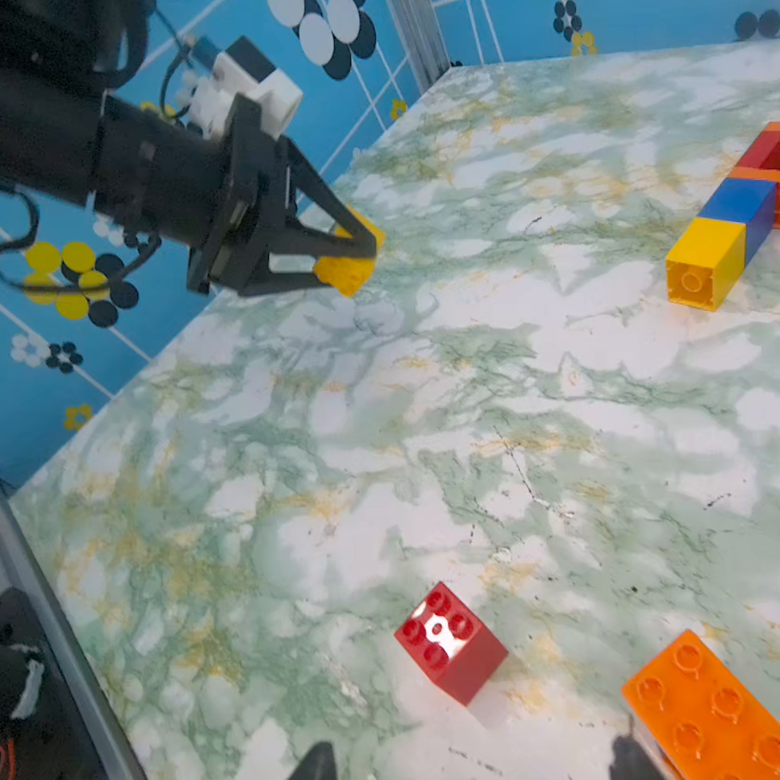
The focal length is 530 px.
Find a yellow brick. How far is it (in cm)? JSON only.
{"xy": [703, 265], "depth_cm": 31.5}
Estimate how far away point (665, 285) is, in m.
0.361
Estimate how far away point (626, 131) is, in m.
0.485
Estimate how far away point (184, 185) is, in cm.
28.8
